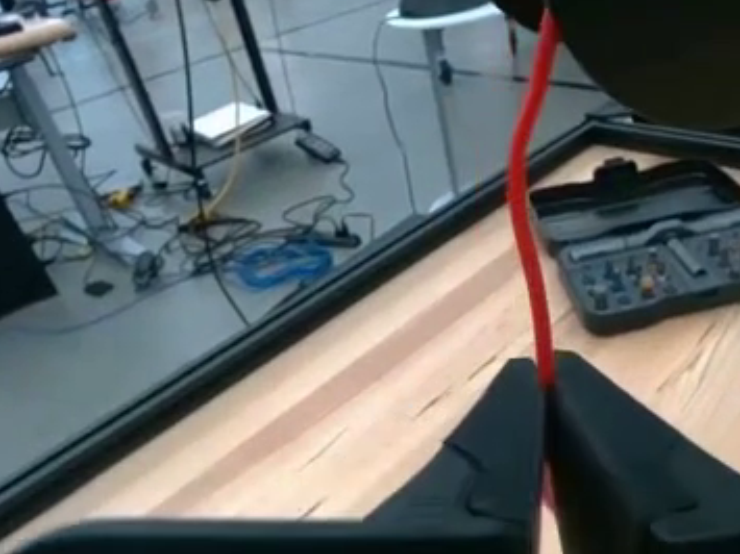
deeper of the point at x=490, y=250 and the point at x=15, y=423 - The point at x=15, y=423.
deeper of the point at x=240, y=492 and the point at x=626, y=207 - The point at x=626, y=207.
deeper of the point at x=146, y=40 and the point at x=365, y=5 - The point at x=365, y=5.
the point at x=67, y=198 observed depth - 2.8 metres.
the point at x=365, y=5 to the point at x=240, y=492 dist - 4.7 metres.
